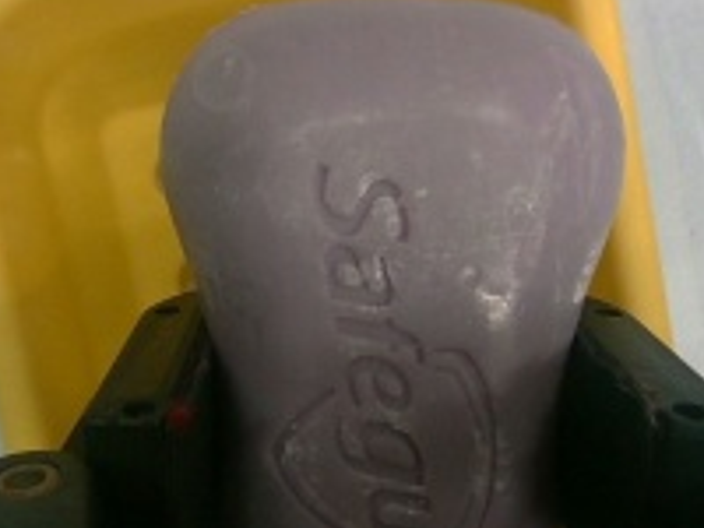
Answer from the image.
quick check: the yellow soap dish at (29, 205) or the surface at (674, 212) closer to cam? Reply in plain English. Measured from the camera, the closer of the yellow soap dish at (29, 205) and the surface at (674, 212) is the yellow soap dish at (29, 205).
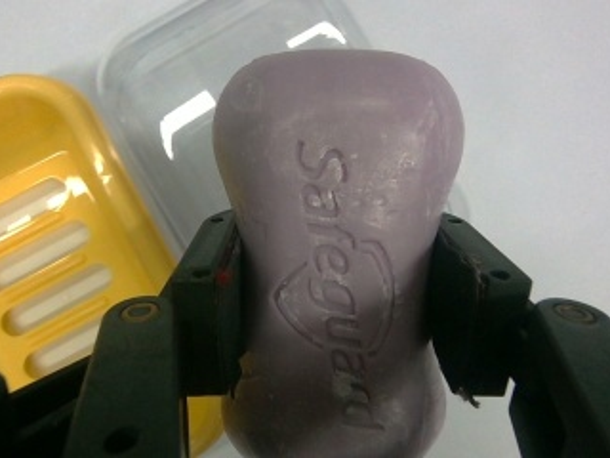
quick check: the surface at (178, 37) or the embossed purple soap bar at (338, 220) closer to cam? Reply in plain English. Measured from the camera, the closer of the surface at (178, 37) and the embossed purple soap bar at (338, 220) is the embossed purple soap bar at (338, 220).
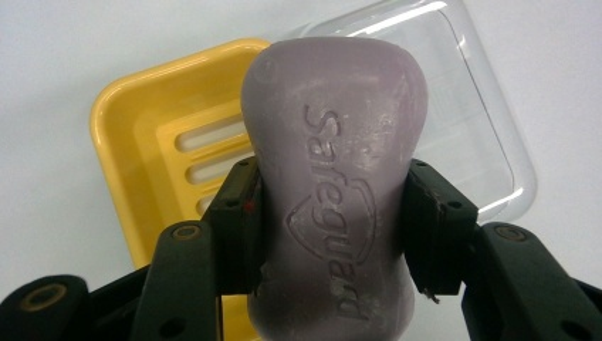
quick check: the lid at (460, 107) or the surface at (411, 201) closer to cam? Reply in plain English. Measured from the camera, the closer of the lid at (460, 107) and the surface at (411, 201) is the surface at (411, 201).
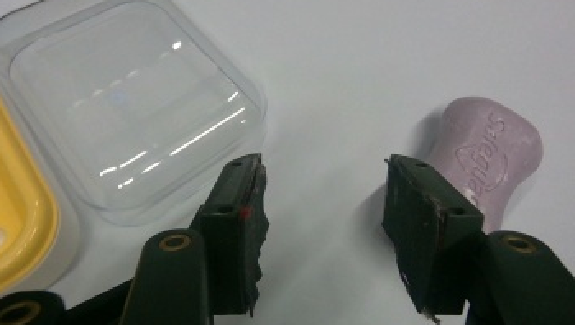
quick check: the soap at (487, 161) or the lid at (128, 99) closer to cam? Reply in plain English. Measured from the camera, the closer of the soap at (487, 161) and the lid at (128, 99) is the soap.
